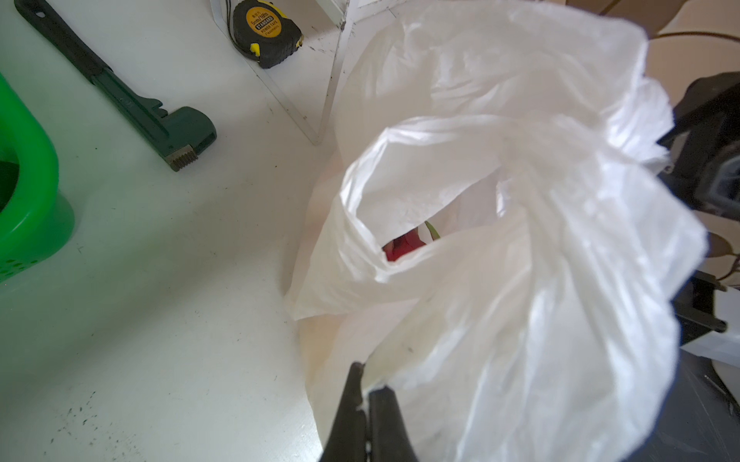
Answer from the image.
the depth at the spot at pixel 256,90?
Depth: 331 millimeters.

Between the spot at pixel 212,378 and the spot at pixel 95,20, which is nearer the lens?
Pretty sure it's the spot at pixel 212,378.

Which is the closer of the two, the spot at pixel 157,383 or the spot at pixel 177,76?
Closer: the spot at pixel 157,383

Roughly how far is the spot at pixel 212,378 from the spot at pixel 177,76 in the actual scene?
It's about 315 millimeters.

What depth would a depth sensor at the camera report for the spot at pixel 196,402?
Somewhere near 229 millimeters.

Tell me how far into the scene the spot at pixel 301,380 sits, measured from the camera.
Approximately 260 millimeters.

